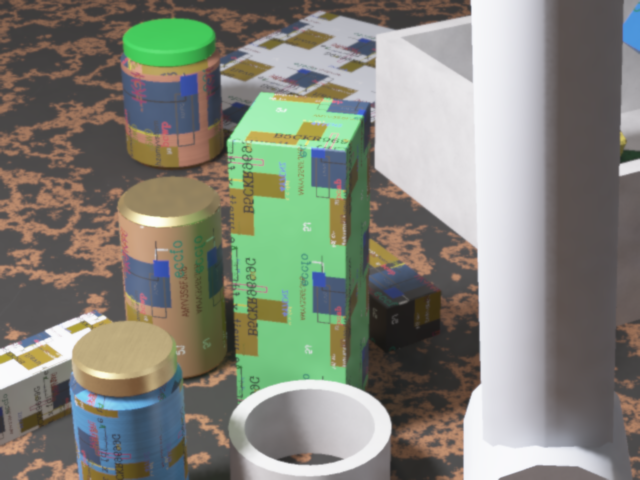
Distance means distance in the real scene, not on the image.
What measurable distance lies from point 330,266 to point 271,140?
83 millimetres

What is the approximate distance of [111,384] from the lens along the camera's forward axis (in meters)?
0.802

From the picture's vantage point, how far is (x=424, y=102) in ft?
3.893

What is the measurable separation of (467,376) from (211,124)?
1.240 feet

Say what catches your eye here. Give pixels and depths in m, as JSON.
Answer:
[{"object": "box", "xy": [300, 241], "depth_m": 0.882}, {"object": "can", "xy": [176, 266], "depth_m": 0.965}]

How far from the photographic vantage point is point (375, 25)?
5.197ft

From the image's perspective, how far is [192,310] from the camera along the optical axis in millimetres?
984

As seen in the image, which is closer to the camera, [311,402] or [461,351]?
[311,402]

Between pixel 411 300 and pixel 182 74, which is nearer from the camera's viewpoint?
pixel 411 300

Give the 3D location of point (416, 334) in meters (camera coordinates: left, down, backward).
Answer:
(-0.066, 0.065, -1.045)

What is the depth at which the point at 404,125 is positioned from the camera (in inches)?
48.22

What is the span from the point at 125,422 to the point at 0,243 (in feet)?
1.329

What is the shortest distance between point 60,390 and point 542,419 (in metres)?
0.370

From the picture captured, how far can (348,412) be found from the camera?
91.6 cm

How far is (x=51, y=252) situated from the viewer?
116.5 centimetres

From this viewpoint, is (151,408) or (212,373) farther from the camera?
(212,373)

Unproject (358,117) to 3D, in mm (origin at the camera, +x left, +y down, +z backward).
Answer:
(-22, -71, -887)

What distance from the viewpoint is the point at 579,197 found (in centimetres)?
65.6
